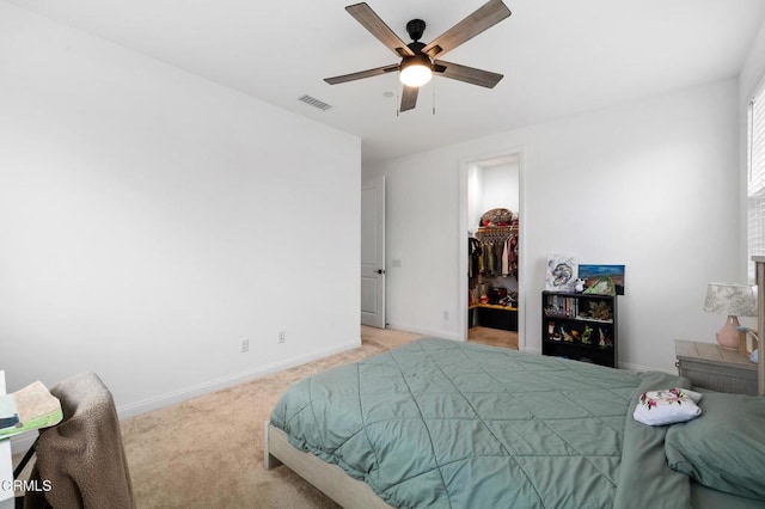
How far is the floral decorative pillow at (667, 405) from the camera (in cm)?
126.5
